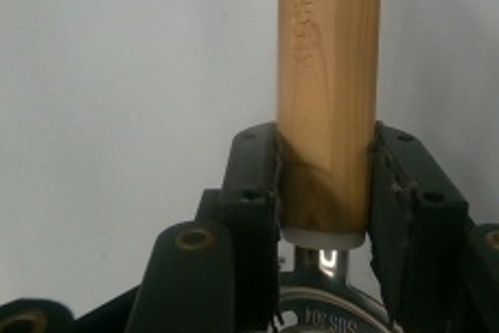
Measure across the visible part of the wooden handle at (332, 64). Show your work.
Real size ~ 2.0 cm
Opposite edges: (279, 63), (376, 65)
Apparent size = sqrt((376 - 279)**2 + (65 - 63)**2) = 97 px
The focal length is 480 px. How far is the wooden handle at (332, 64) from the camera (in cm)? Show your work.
Depth = focal length * real size / apparent size = 480 * 2.0 / 97 = 9.9 cm
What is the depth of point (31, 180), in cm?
18.9
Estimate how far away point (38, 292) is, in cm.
17.6
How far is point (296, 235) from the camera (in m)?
0.096
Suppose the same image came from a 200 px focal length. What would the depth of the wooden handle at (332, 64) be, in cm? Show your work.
Depth = focal length * real size / apparent size = 200 * 2.0 / 97 = 4.1 cm
